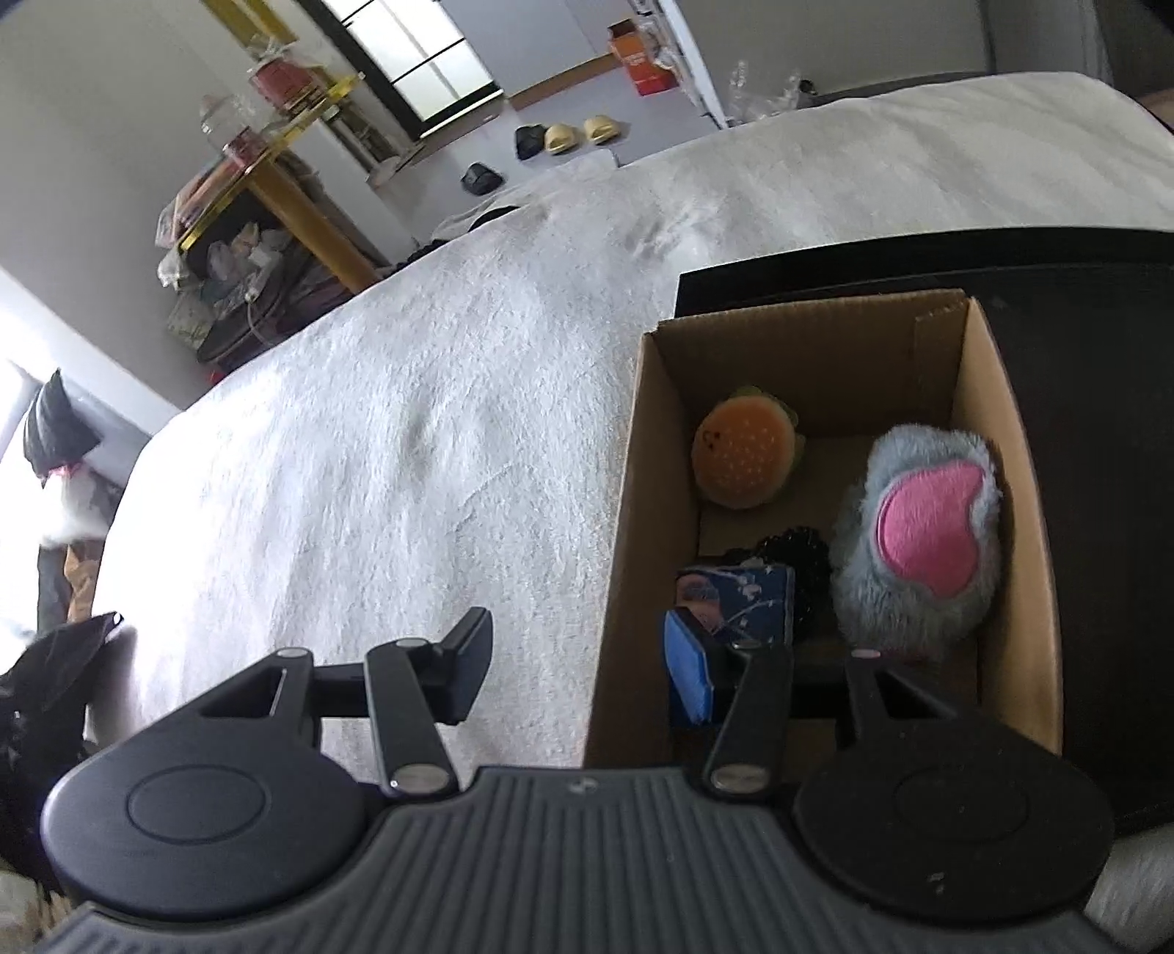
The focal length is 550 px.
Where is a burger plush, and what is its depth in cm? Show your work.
Location: (745, 458)
Opposite edges: (716, 504), (772, 396)
Size in pixels = sqrt((772 - 716)^2 + (504 - 396)^2) = 122 px
True size: about 5.8 cm
Depth = focal length * true size / size in pixels = 550 * 5.8 / 122 = 26.1 cm
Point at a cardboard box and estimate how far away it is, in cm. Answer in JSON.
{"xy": [1020, 470], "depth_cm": 13.6}
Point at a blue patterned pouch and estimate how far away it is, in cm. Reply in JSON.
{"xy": [742, 595], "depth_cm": 20.7}
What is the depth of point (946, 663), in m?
0.18
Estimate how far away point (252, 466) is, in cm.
59.2
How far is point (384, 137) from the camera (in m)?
2.40
